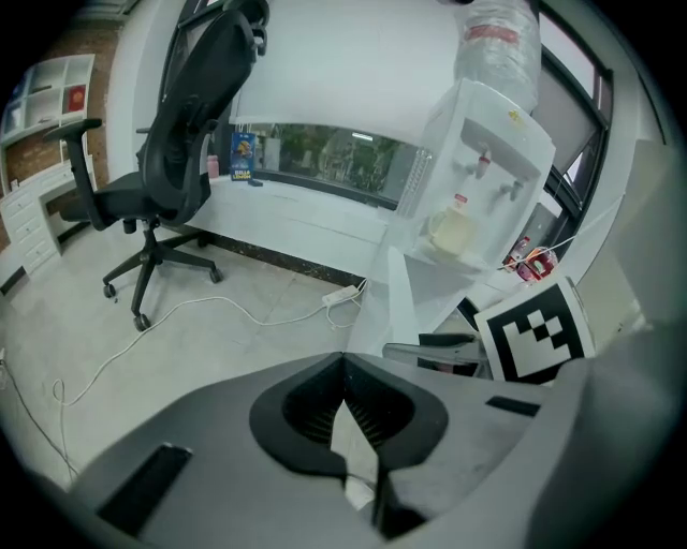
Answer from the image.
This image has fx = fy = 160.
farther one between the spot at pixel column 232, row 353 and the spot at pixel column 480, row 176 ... the spot at pixel column 232, row 353
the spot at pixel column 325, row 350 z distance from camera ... 22 inches
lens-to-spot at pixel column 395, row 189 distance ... 35 inches
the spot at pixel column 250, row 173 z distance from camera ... 31 inches
